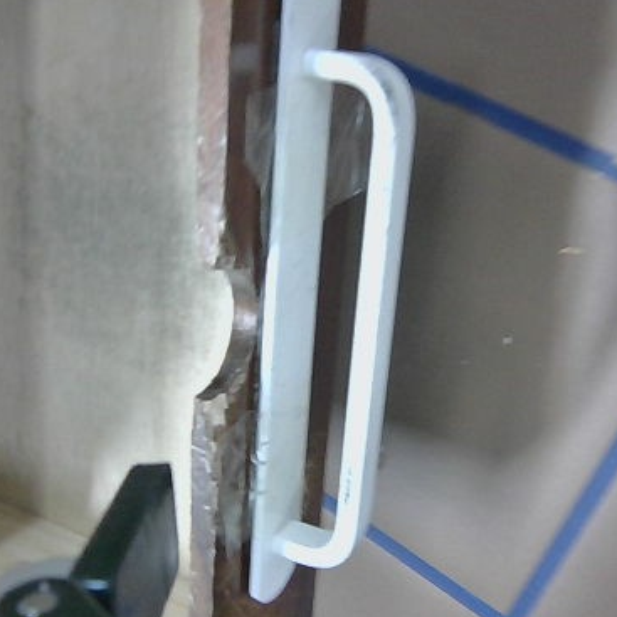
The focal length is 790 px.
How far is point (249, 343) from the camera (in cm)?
23.6
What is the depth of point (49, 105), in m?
0.32
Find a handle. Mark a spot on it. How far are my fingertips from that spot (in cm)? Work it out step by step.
Where the fingertips would meet: pixel (409, 476), depth ≈ 15.9 cm
Handle: pixel (284, 540), depth ≈ 26.3 cm
Ahead = object depth - fingertip depth = 26.3 - 15.9 = 10.4 cm
Right of the fingertips ≈ -3.4 cm
Down from the fingertips ≈ 4.7 cm
Straight-line distance = √(ahead² + right² + down²) = √(10.4² + (-3.4)² + 4.7²) = 11.9 cm
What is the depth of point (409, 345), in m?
0.40
